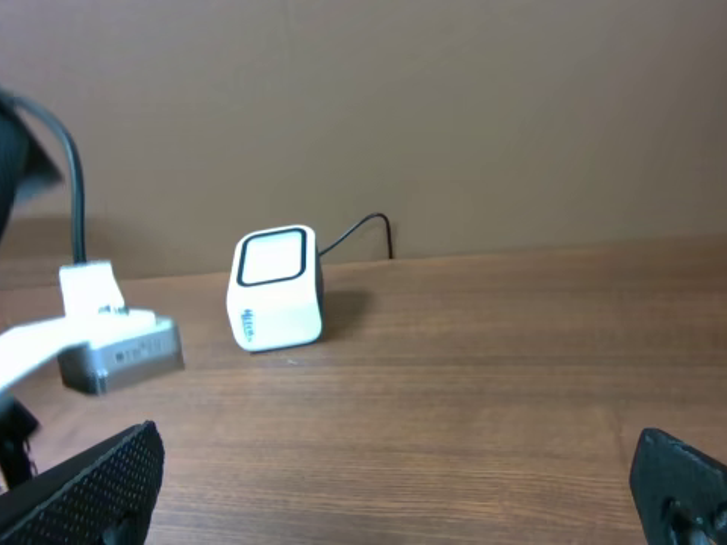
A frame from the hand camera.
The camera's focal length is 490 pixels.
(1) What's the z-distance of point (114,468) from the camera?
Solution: 82 mm
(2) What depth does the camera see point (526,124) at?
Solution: 532 mm
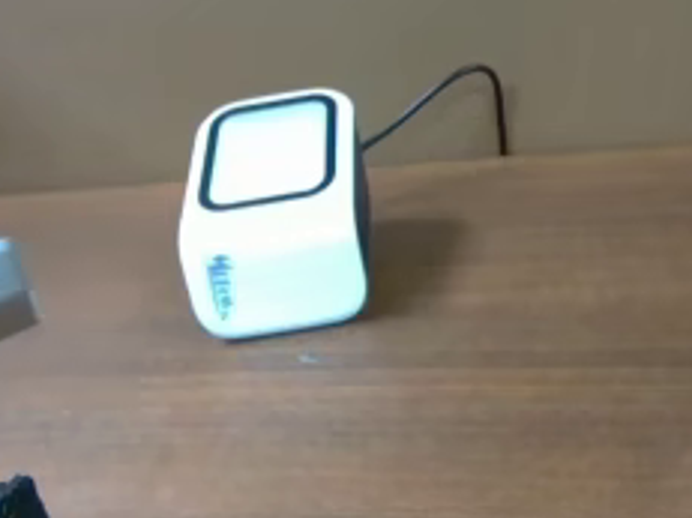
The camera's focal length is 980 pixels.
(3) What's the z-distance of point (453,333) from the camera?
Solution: 470 mm
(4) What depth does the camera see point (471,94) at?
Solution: 622 mm
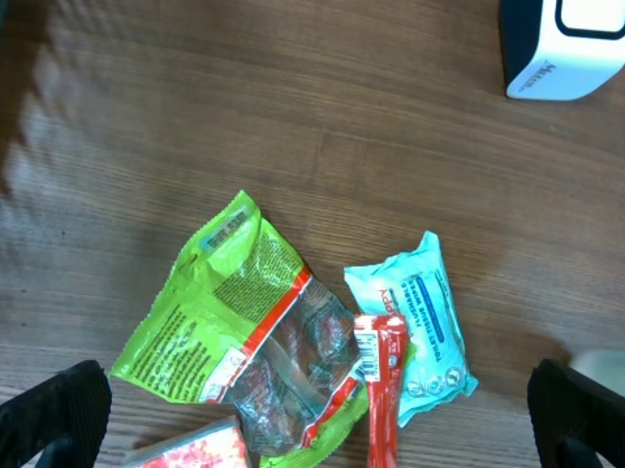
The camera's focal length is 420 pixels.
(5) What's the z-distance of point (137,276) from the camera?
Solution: 298 mm
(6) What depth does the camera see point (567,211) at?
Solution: 371 mm
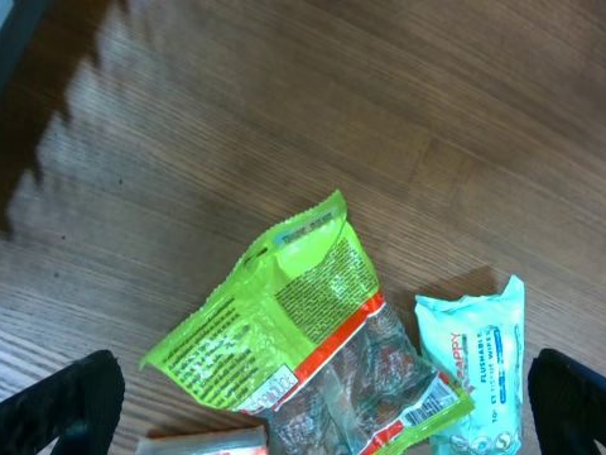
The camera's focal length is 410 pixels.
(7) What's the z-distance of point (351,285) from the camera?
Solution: 247 mm
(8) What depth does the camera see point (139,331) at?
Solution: 251 mm
